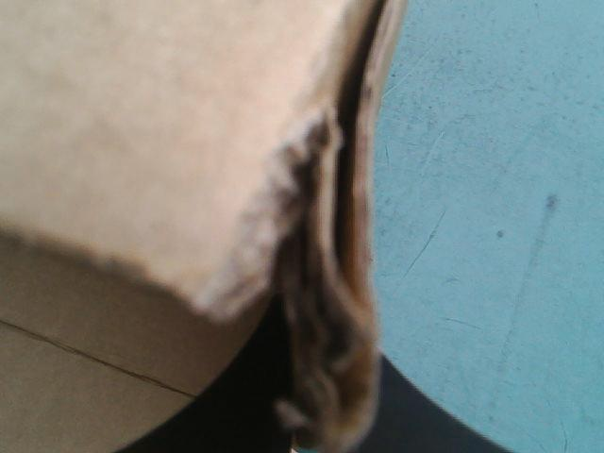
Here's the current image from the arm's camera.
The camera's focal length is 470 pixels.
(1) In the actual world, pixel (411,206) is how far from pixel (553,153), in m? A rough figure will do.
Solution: 0.09m
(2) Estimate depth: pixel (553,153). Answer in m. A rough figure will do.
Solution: 0.28m
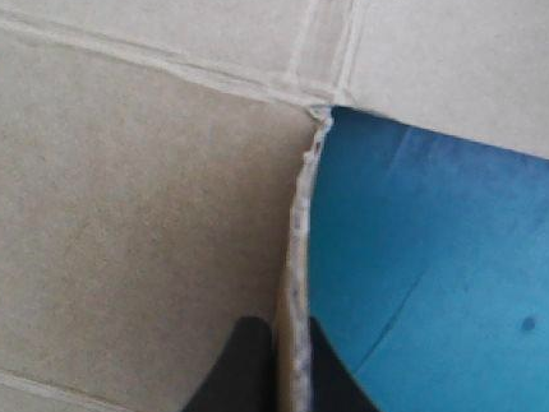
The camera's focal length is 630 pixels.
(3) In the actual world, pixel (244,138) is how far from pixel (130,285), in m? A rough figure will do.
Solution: 0.05m
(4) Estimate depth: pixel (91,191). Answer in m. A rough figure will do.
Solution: 0.17m
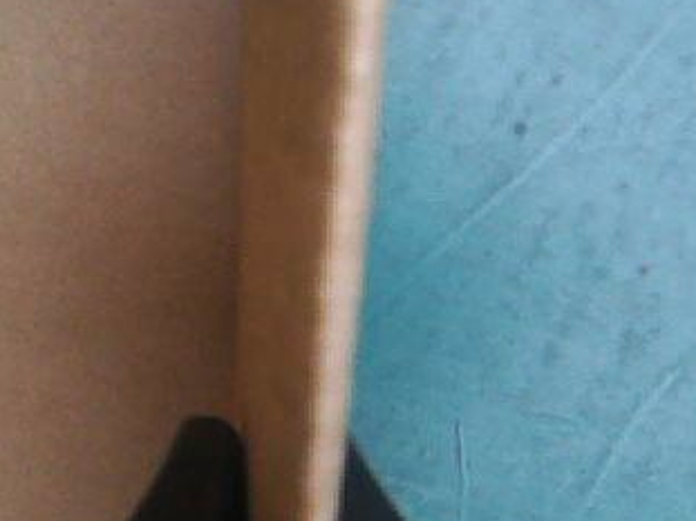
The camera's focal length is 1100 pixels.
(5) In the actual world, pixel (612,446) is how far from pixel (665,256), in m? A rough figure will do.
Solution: 0.03m
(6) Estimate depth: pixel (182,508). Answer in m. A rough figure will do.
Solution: 0.10m
